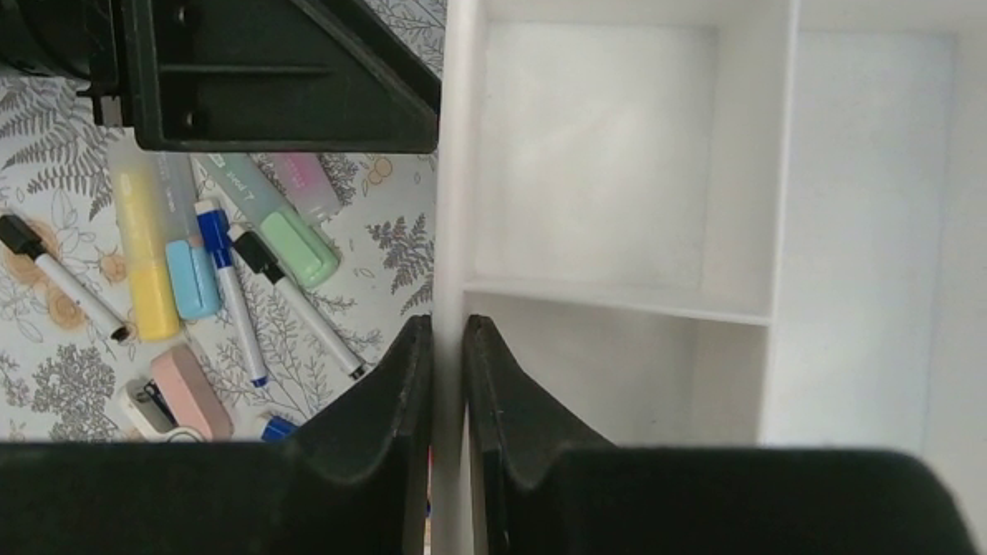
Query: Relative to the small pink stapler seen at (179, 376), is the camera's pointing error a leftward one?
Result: No.
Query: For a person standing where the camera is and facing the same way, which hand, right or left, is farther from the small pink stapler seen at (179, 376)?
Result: Right.
